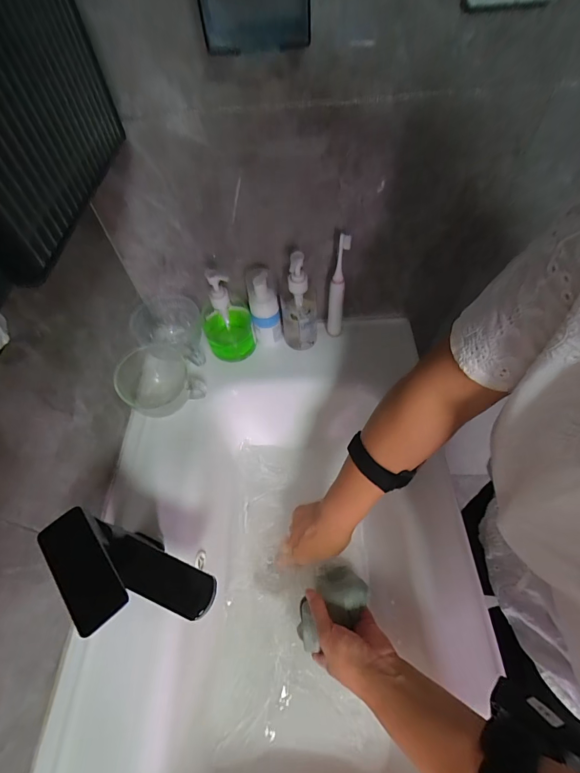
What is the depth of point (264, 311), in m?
0.576
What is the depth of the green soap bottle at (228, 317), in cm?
58.8
